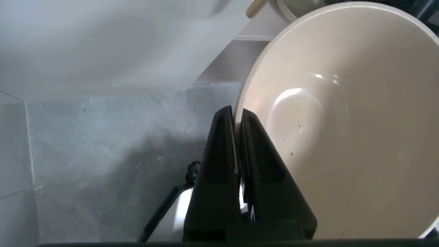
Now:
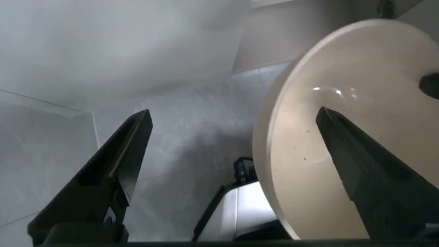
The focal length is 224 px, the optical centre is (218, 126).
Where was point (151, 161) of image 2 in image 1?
[95, 161]
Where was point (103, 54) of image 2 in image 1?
[93, 53]
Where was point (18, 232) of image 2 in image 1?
out of view
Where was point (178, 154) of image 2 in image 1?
[124, 155]
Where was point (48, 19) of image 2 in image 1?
[69, 19]
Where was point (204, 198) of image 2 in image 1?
[148, 200]
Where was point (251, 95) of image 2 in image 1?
[201, 106]
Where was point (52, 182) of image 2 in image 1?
out of view
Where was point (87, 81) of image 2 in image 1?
[56, 73]
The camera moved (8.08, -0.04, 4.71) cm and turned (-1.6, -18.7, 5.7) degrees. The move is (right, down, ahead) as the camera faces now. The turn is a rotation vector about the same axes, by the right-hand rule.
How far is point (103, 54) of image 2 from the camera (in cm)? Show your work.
Match in image 1: (93, 53)
Lens distortion: small
Corrected for the turn = (93, 53) rotated by (1.6, 18.7, -5.7) degrees = (170, 63)
Parallax in x = 170 - 103 = 67 px
Pixels from centre = 170 - 218 = -48 px
Depth = (focal length · move right - pixels from centre · move ahead) / parallax = (224 · 8.08 - (-48) · 4.71) / 67 = (1809.92 - (-226.08)) / 67 = 2036 / 67 = 30.4 cm
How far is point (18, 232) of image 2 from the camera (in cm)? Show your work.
Match in image 1: out of view, so can't triangulate
Depth ≈ 36.0 cm
